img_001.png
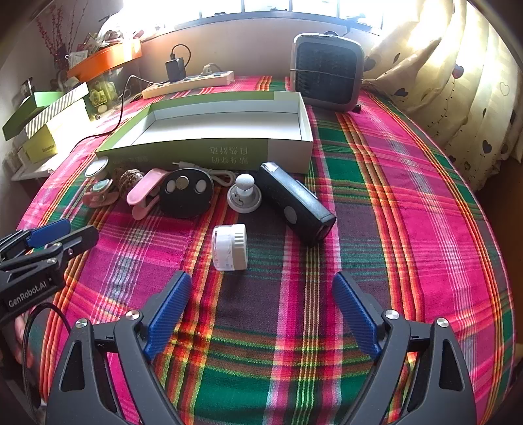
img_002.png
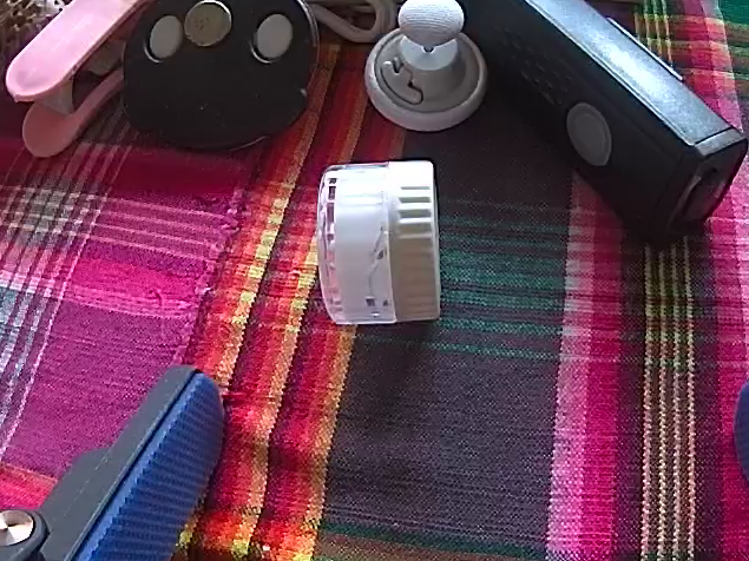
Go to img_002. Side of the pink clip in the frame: left.
